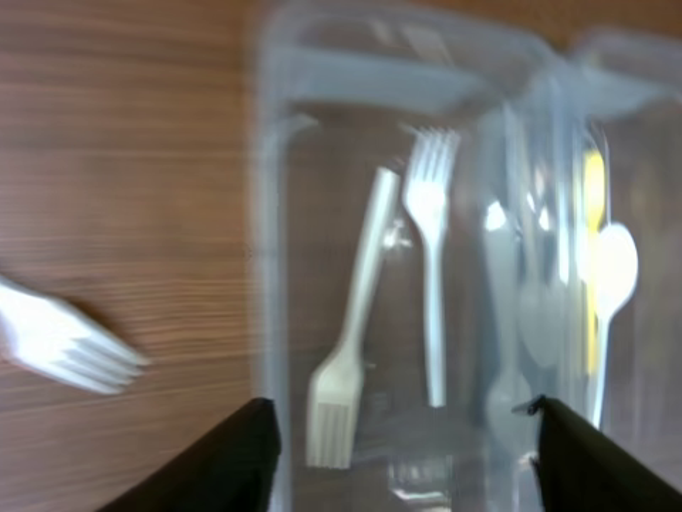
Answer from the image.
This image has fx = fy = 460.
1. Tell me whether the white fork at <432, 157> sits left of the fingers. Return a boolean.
False
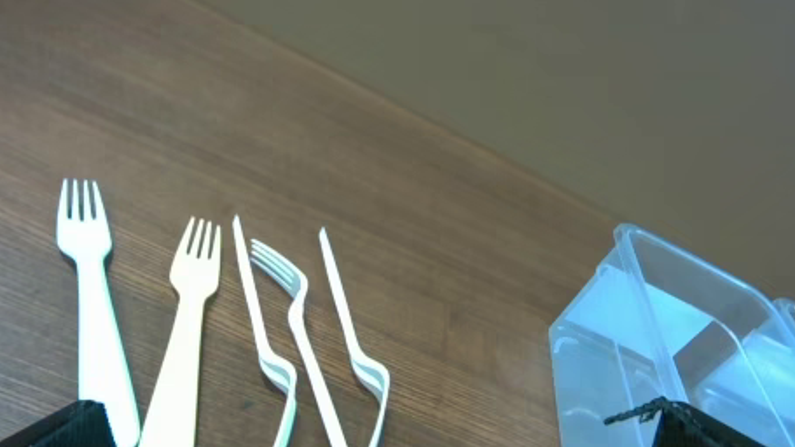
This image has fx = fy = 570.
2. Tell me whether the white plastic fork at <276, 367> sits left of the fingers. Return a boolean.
True
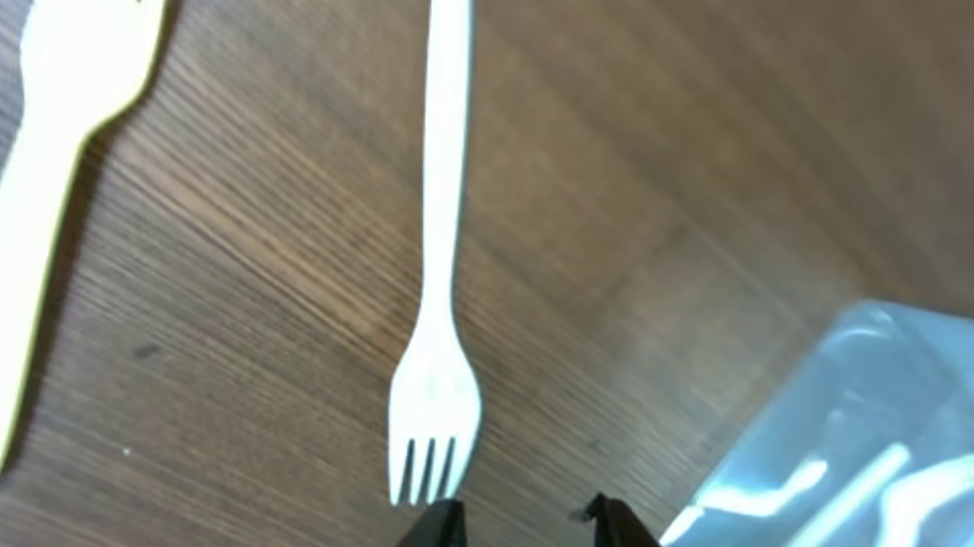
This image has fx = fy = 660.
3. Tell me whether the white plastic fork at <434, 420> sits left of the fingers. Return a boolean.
True
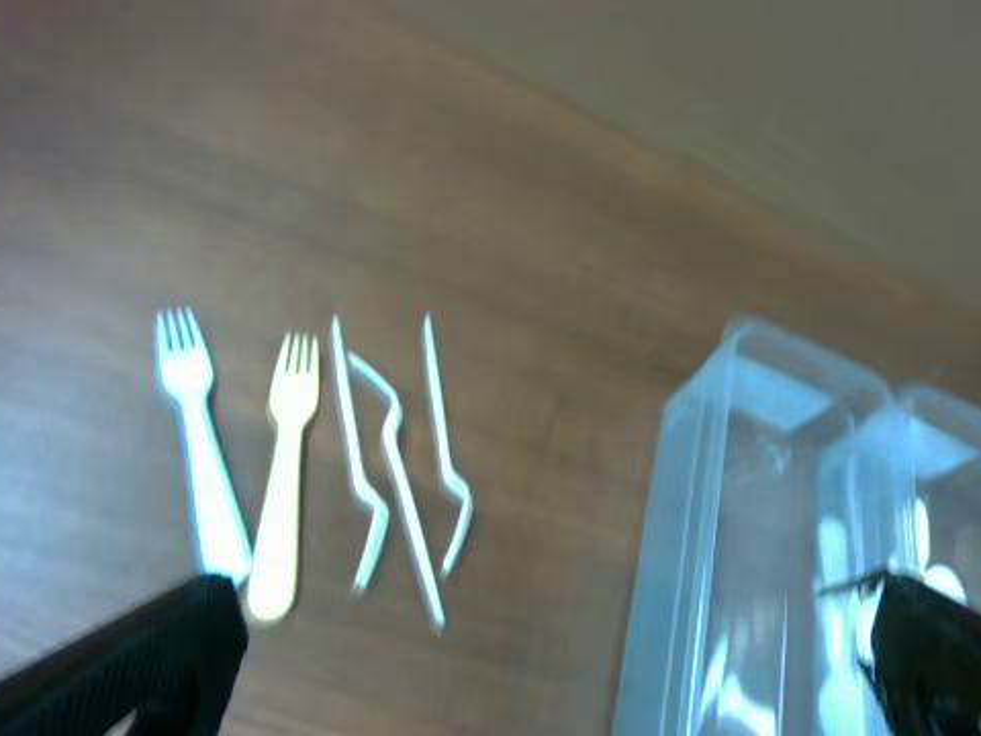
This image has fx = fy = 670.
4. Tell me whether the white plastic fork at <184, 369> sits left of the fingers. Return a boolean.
True
